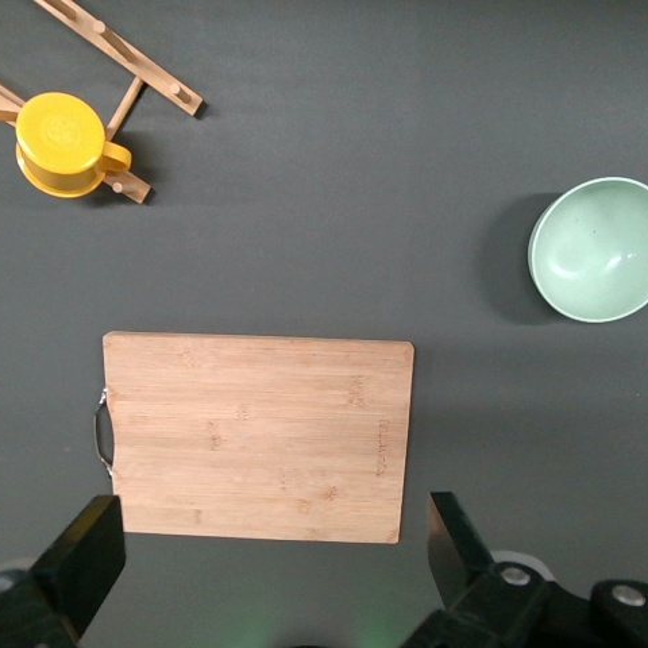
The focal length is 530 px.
The real width of the wooden cutting board is roughly 12.7 inches.
In camera coordinates, the wooden cutting board has a depth of 22.8 inches.
